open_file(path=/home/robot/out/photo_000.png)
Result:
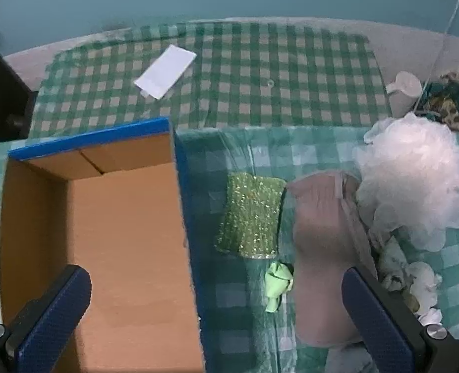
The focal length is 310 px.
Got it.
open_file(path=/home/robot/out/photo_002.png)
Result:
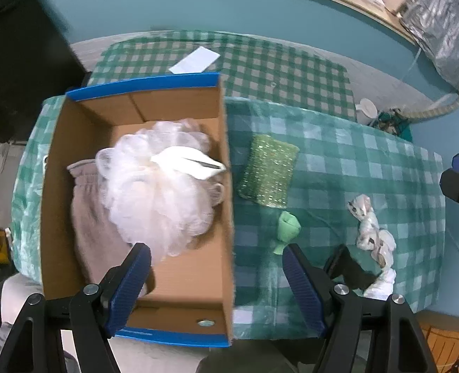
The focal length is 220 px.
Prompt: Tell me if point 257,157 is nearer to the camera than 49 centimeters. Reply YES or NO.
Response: YES

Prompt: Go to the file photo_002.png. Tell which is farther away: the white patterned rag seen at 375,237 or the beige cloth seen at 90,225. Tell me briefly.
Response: The white patterned rag is further away.

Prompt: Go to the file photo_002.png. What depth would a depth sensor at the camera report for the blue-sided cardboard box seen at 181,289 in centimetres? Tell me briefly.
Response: That's 27.8 centimeters.

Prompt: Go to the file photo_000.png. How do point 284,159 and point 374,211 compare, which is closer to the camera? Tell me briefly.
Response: Point 374,211 is closer.

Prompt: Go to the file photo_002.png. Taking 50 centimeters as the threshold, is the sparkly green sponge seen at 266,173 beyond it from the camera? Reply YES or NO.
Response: NO

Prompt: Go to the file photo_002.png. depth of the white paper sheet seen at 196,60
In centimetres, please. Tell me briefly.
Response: Somewhere near 76.0 centimeters.

